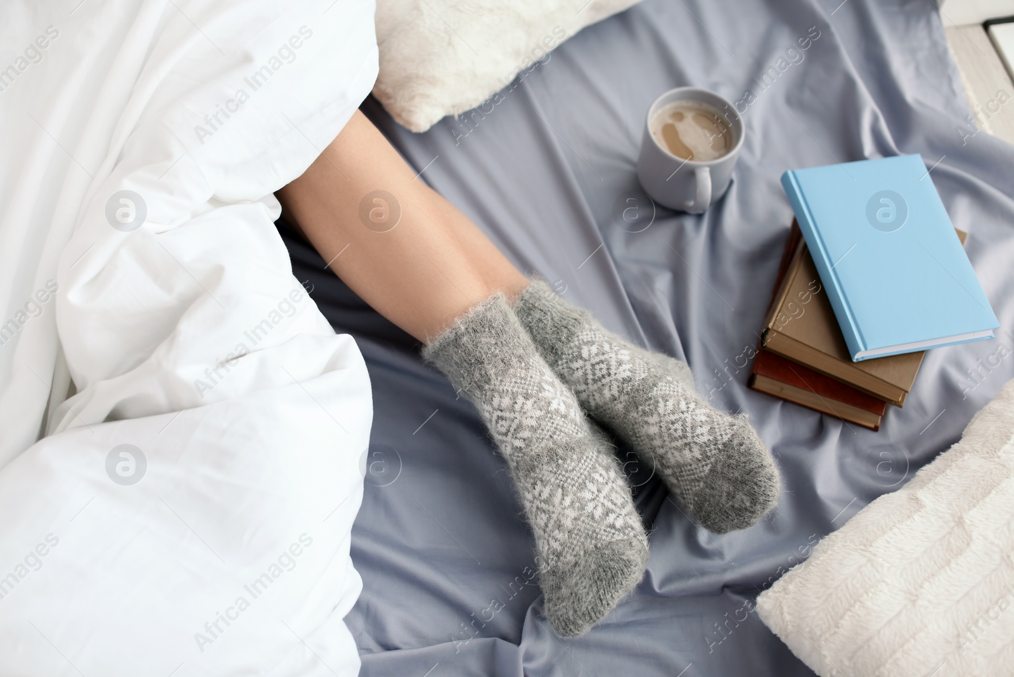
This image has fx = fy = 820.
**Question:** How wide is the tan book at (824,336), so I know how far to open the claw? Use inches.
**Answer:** Just about 5.4 in.

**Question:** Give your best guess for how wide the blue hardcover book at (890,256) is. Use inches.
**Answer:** My estimate is 4.8 in.

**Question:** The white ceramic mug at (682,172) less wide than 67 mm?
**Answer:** no

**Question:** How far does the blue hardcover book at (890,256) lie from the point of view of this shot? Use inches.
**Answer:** 26.8 in.

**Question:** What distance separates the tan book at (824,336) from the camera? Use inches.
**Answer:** 26.7 in or so.

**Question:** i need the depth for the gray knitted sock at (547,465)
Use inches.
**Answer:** Roughly 24.3 in.

